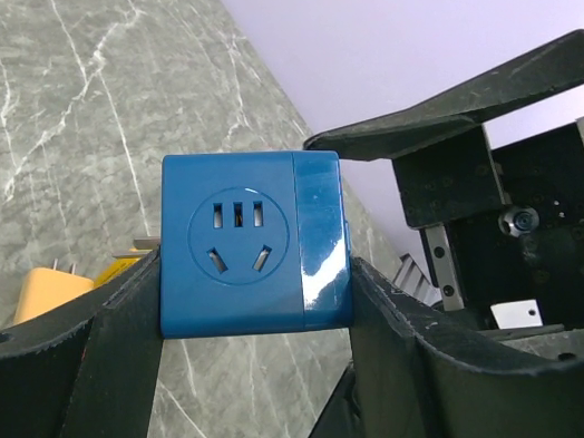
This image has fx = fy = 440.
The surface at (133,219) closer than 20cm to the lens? no
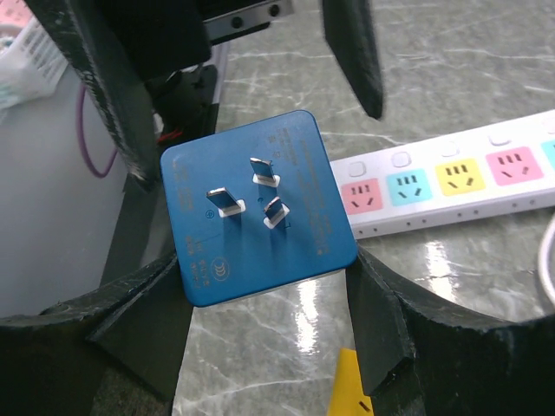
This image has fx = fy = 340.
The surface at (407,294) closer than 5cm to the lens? no
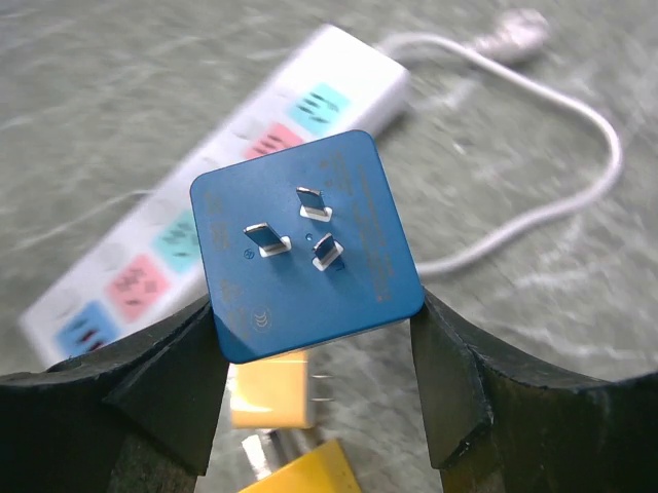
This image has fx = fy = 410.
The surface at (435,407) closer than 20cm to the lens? yes
